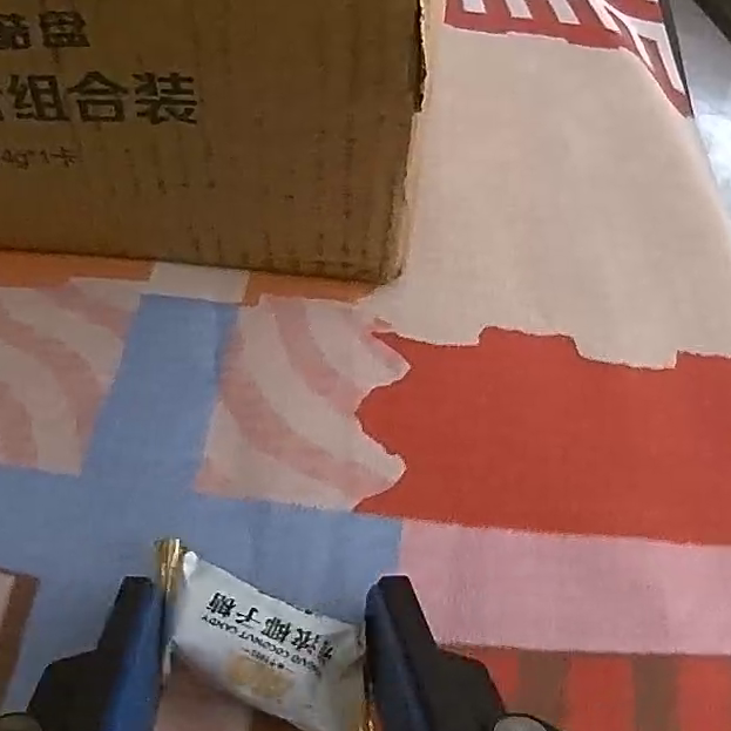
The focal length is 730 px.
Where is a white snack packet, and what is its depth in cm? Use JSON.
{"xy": [296, 667], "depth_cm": 11.3}
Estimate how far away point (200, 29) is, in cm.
12.4
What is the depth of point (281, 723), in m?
0.12
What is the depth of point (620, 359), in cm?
16.0
